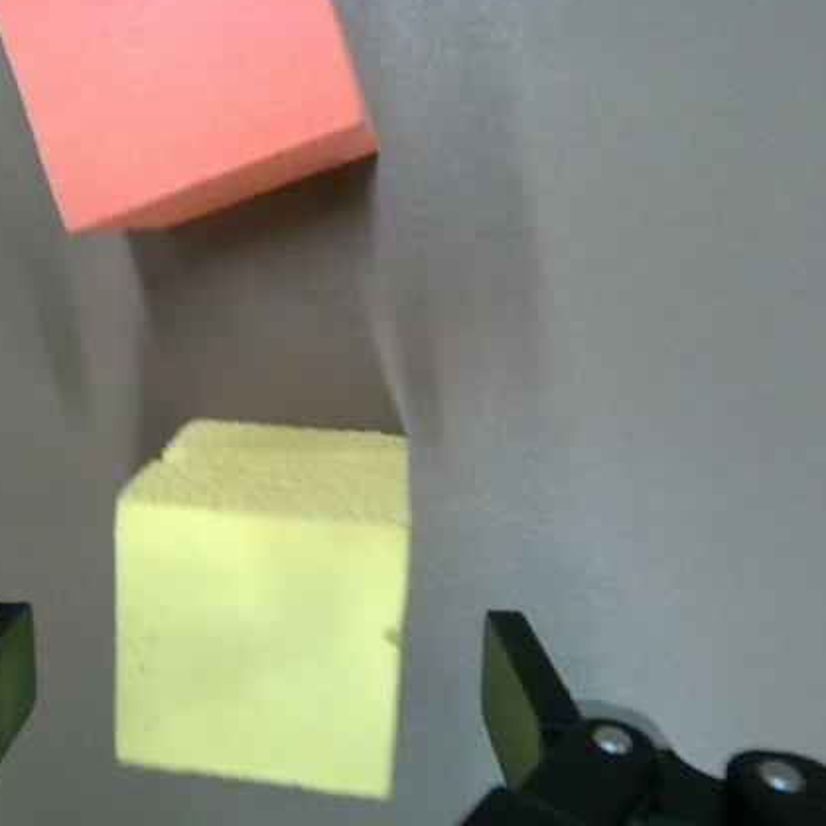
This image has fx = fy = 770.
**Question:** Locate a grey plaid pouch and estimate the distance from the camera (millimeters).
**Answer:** not in view

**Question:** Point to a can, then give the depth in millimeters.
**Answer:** can not found

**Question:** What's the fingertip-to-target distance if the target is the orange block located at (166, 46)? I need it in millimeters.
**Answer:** 122 millimetres

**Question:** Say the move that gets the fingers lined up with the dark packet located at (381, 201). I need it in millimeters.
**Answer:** dark packet not visible

